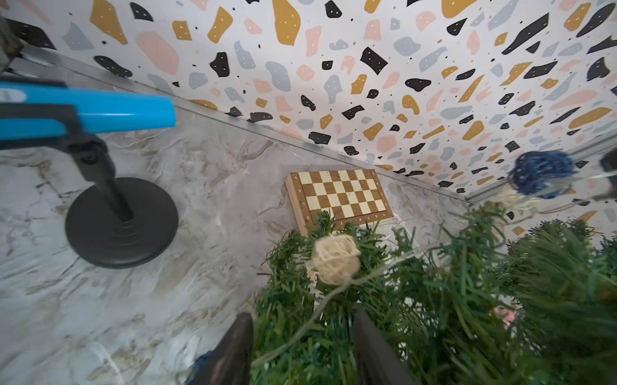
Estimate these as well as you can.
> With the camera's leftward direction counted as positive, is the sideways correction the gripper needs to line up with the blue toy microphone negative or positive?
positive
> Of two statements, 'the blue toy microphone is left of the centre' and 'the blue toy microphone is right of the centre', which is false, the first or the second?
the second
